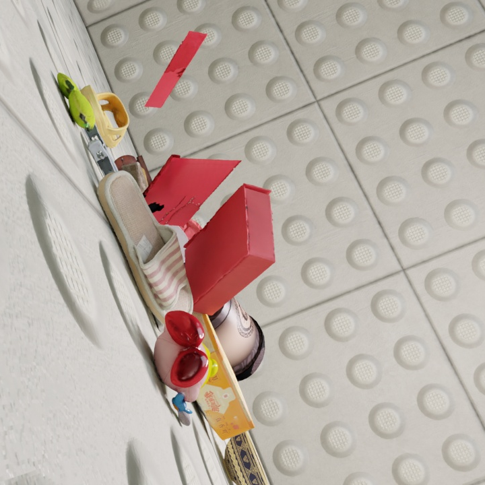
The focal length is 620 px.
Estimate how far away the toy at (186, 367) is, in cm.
79.6
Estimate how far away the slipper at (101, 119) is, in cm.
140.8
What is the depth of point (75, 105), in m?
0.986
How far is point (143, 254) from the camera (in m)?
0.921
